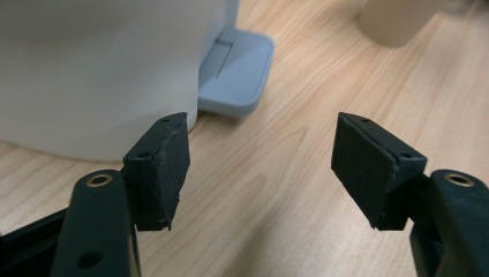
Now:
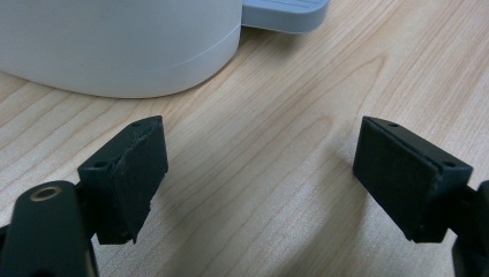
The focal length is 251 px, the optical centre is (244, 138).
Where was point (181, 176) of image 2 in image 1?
hidden
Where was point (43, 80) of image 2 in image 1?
[35, 147]
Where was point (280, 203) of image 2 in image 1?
[224, 245]
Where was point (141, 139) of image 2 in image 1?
on the gripper
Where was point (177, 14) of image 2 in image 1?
[149, 111]
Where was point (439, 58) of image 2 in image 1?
hidden
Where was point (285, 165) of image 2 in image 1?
[228, 214]
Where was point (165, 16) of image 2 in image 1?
[141, 112]
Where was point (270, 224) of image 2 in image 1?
[215, 261]
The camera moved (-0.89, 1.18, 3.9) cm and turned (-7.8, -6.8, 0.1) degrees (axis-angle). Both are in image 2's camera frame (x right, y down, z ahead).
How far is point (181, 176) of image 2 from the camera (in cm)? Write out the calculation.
Match in image 1: hidden, so can't triangulate
Estimated depth ≈ 10.3 cm
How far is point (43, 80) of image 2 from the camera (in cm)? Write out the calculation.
Match in image 1: (35, 147)
Lens distortion: small
With the camera's turn undone = (35, 147) rotated by (7.8, 6.8, -0.1) degrees = (80, 114)
Shift in x = 80 − 43 = 37 px
Pixels from centre = 80 − 244 = -164 px
Depth = (focal length × move right − pixels from centre × move ahead) / shift = (251 × (-0.89) − (-164) × 3.9) / 37 = (-223.39 − (-639.6)) / 37 = 416.21 / 37 = 11.2 cm
